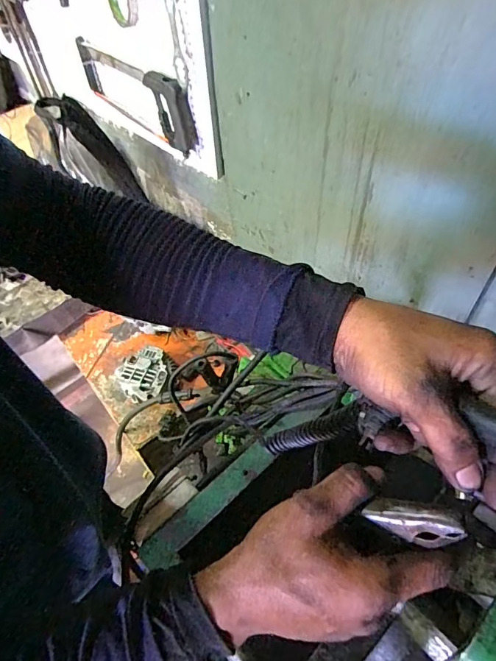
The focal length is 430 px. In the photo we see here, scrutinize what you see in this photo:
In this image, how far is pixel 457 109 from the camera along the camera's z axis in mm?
506

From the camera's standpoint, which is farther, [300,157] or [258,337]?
[300,157]

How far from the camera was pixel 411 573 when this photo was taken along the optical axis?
24.4 cm

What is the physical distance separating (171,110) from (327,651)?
944 millimetres

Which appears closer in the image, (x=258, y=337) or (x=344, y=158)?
(x=258, y=337)

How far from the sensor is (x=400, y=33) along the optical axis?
51.4cm

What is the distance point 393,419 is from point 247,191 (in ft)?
2.480

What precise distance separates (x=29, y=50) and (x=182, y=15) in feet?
2.271

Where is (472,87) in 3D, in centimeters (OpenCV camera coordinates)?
(25.3, -27.4, 48.6)

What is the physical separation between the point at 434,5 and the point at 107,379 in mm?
927

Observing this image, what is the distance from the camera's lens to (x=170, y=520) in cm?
56.3

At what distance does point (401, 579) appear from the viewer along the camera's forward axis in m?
0.242

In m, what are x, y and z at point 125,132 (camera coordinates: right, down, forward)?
(-0.366, -0.590, 1.287)

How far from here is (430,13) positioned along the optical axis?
0.482m

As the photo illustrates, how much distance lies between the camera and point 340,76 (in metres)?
0.604

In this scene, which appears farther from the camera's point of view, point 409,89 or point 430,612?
point 409,89

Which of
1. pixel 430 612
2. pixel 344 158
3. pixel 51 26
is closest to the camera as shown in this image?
pixel 430 612

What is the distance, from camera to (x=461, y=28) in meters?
0.465

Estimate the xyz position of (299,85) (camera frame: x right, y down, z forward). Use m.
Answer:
(0.080, -0.377, 0.662)

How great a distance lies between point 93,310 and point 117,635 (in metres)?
1.006

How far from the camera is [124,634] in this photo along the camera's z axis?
0.252 metres

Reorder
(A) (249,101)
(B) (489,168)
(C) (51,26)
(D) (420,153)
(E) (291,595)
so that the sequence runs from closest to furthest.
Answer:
(E) (291,595), (B) (489,168), (D) (420,153), (A) (249,101), (C) (51,26)

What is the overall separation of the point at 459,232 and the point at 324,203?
255 millimetres
